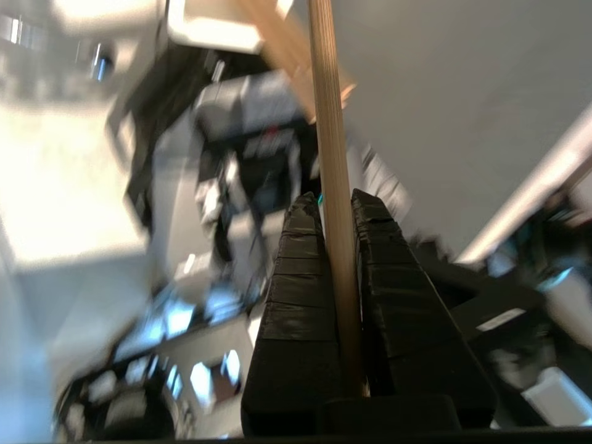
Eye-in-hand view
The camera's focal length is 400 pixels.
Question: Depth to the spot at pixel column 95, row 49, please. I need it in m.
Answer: It's 0.779 m away.

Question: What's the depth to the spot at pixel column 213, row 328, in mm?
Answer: About 492 mm.

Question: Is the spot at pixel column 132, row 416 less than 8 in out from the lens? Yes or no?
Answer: No.

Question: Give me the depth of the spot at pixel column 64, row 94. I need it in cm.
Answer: It's 81.4 cm away.

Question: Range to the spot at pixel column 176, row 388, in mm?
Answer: About 478 mm from the camera.

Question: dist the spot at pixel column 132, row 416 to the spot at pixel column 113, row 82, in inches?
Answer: Somewhere around 27.0 in.

